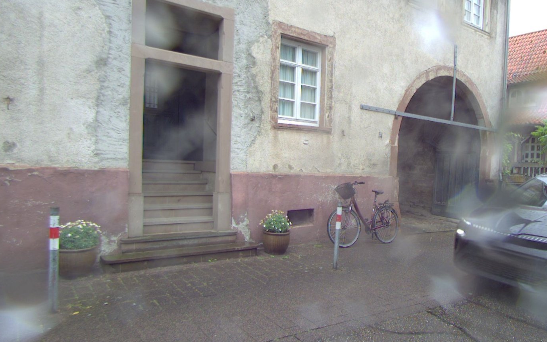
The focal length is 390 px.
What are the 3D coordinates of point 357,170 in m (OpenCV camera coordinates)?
(1.70, -0.02, 7.77)

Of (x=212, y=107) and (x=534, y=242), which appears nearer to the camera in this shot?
(x=534, y=242)

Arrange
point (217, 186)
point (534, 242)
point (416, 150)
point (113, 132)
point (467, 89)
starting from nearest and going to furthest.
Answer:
1. point (534, 242)
2. point (113, 132)
3. point (217, 186)
4. point (467, 89)
5. point (416, 150)

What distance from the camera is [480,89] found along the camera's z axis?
10.1m

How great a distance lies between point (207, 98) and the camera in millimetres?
7831

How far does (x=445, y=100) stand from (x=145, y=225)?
9330 mm

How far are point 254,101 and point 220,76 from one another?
666 mm

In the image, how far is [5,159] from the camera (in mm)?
4916

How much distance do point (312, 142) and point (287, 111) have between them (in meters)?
0.71

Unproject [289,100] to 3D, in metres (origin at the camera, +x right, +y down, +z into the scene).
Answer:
(0.30, -1.24, 7.20)

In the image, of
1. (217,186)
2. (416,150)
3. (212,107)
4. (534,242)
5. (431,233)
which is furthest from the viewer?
(416,150)

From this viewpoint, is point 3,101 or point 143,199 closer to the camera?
point 3,101

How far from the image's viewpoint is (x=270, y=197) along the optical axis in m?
6.69

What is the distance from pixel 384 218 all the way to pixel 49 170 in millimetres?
5700

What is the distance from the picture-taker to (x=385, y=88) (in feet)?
26.4

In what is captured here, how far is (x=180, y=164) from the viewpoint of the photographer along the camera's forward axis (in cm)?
767

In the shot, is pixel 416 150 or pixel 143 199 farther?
pixel 416 150

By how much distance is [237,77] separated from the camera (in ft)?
20.8

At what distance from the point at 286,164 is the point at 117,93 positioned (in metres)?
2.81

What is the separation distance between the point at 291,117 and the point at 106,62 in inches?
120

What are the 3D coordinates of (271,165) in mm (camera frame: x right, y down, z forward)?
(-23, -81, 6699)

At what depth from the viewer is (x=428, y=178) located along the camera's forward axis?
39.3 ft

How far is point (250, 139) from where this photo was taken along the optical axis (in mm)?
6522
